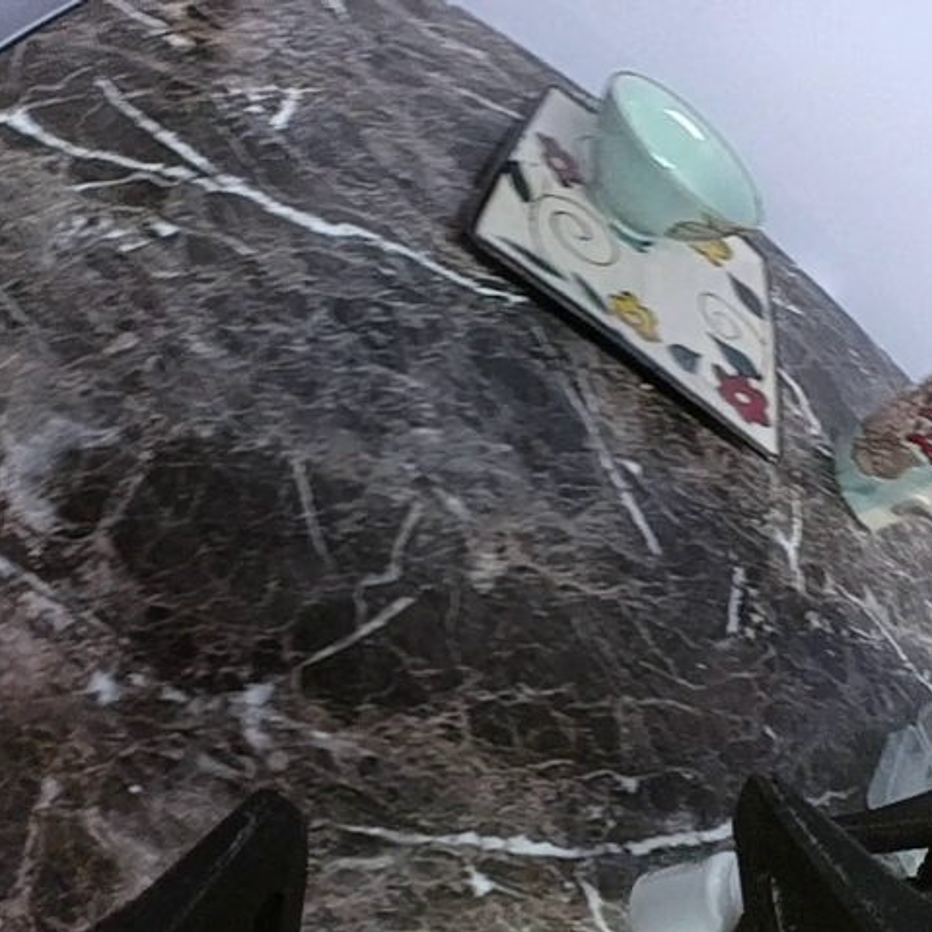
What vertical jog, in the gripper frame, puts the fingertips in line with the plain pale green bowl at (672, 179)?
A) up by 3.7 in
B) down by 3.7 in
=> A) up by 3.7 in
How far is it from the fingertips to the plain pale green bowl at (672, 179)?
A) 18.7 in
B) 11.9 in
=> B) 11.9 in
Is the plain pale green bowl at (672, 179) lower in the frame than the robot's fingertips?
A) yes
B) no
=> B) no
